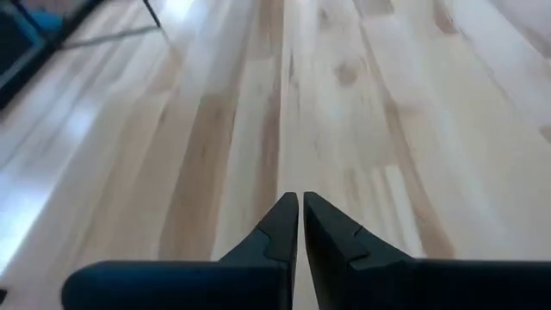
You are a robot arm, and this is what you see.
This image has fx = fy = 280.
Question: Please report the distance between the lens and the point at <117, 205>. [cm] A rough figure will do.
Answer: 24 cm

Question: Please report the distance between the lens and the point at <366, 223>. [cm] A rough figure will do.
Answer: 18 cm

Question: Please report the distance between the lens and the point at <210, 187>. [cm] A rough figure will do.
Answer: 23 cm

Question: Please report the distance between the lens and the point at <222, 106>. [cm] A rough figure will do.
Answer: 28 cm

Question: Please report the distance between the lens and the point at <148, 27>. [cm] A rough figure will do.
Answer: 46 cm

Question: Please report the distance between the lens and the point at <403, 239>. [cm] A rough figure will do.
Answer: 17 cm

